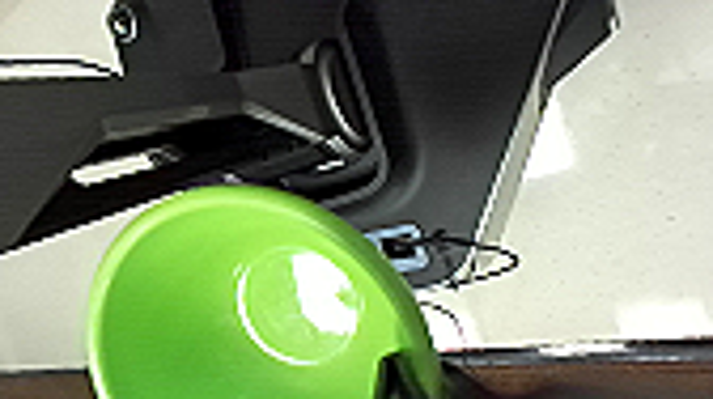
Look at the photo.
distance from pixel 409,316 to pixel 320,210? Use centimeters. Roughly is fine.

about 4 cm

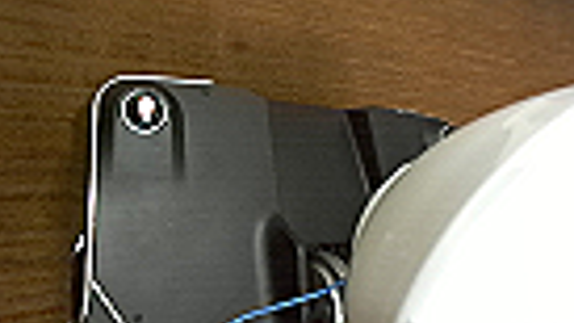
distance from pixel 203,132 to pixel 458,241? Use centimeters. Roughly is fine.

about 41 cm

